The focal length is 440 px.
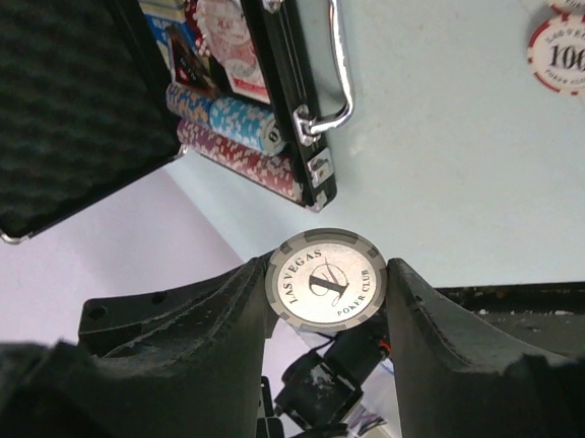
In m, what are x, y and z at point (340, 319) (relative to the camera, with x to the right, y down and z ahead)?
(0.017, 0.034, 0.147)

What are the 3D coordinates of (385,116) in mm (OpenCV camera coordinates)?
(66, -73, 305)

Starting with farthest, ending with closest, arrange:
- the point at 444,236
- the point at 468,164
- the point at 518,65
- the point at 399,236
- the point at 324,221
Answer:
the point at 324,221 > the point at 399,236 > the point at 444,236 > the point at 468,164 > the point at 518,65

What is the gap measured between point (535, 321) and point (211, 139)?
1.097ft

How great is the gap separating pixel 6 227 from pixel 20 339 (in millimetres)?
324

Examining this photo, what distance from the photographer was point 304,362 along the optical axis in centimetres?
53.7

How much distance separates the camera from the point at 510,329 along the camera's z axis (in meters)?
0.357

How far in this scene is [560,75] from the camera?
196 mm

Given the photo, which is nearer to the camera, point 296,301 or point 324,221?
point 296,301

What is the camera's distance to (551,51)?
0.191m

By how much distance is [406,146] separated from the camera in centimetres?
31.0

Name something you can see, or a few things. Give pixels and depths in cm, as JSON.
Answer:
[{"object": "grey-rimmed chip", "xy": [326, 280], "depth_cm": 14.3}]

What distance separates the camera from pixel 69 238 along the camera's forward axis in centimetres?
75.6

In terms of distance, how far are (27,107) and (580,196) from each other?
459 millimetres

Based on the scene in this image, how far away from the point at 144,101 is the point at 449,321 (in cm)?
45.8

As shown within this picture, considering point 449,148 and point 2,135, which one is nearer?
point 449,148

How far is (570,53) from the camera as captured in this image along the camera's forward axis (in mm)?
186

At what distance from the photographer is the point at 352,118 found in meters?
0.333
